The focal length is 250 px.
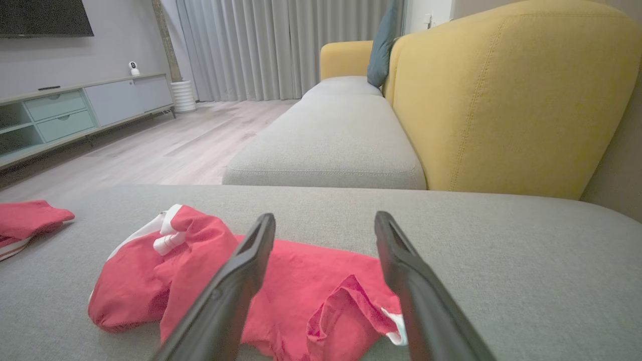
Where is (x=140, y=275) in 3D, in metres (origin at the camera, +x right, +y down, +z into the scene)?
(-0.171, 0.071, 0.230)

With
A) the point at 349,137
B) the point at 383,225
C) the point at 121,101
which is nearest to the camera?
the point at 383,225

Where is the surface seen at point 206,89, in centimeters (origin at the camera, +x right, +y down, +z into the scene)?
(-177.4, -171.0, 378.0)

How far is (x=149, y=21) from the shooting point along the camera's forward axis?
110.68 inches

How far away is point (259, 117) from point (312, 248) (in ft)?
9.036

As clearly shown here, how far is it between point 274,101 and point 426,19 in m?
2.240

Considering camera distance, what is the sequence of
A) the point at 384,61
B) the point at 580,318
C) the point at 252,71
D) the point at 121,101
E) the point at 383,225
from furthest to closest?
the point at 252,71
the point at 121,101
the point at 384,61
the point at 580,318
the point at 383,225

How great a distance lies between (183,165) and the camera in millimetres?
1609

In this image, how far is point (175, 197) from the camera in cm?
47.2

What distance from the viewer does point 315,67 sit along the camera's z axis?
136.23 inches

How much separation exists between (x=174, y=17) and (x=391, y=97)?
344.1cm

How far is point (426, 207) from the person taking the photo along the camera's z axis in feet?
1.269

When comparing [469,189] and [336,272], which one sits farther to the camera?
[469,189]

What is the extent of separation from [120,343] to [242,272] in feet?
0.794

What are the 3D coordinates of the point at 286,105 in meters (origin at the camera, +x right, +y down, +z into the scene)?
(-0.469, -1.296, 3.342)

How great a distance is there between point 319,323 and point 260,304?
0.050 meters

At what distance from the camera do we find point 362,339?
7.82 inches

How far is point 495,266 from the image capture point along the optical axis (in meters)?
0.271

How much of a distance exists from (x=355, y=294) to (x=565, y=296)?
0.219 m

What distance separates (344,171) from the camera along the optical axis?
24.61 inches

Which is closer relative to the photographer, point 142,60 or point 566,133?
point 566,133

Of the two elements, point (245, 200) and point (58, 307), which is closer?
point (58, 307)

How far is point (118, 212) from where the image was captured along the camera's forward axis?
426 mm
